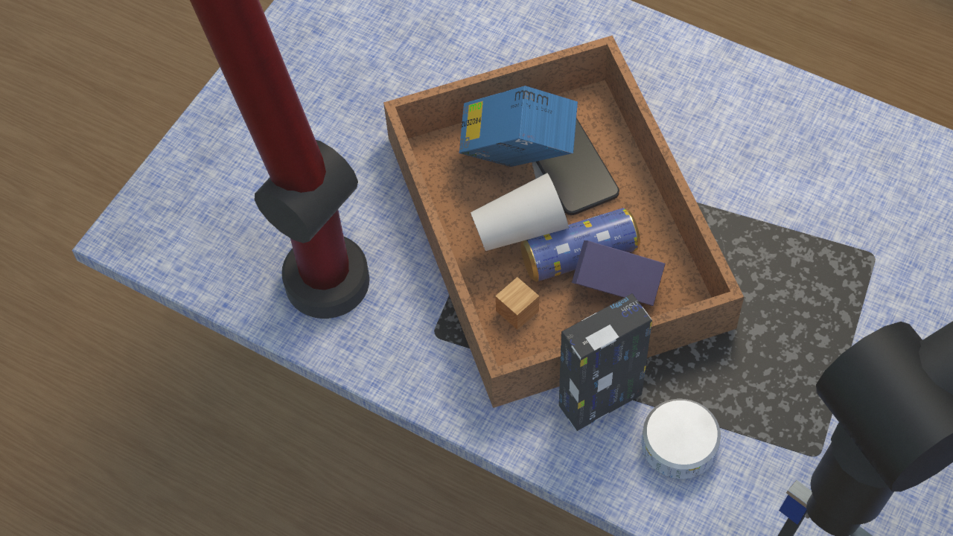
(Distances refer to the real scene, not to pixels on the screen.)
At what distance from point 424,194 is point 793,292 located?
1.475 feet

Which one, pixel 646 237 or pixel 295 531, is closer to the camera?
pixel 646 237

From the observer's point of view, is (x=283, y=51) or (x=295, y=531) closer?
(x=283, y=51)

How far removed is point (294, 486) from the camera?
102.65 inches

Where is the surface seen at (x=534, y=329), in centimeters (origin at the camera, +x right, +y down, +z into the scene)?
(6.7, 7.2, 178.7)

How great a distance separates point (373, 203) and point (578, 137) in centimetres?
26.9

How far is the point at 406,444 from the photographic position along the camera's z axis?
2.641 metres

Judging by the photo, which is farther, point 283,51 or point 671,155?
point 283,51

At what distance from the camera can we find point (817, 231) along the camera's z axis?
1848 millimetres

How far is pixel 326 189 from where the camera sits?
5.355ft

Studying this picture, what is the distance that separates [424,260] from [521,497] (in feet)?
2.789

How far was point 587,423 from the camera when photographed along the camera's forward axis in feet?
5.643

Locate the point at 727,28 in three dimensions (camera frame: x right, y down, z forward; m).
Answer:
(0.504, -0.482, 3.084)

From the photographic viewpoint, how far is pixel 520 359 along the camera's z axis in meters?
1.686

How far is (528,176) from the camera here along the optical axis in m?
1.897

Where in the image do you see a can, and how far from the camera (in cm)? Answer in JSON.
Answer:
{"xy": [680, 438], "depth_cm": 167.5}

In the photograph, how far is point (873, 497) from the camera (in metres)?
1.376

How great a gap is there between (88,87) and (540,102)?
1.542 metres
